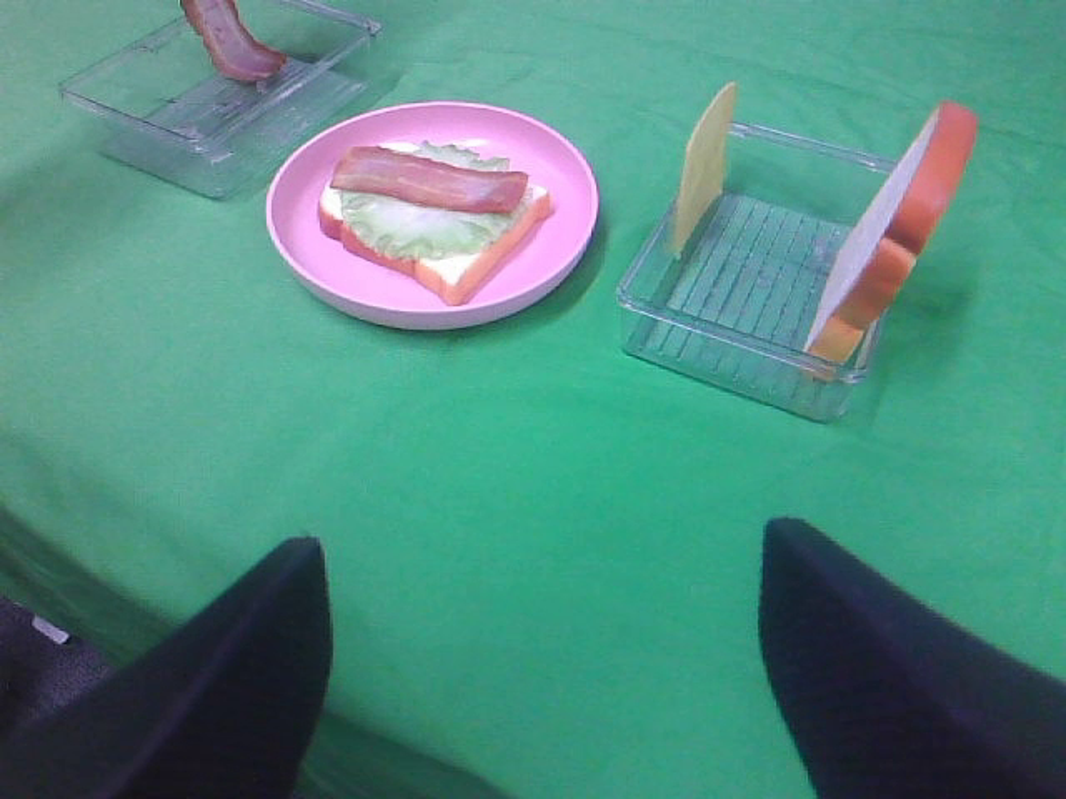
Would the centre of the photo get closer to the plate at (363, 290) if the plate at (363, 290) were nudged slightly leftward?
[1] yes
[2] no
2
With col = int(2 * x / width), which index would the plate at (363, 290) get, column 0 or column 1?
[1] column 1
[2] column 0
2
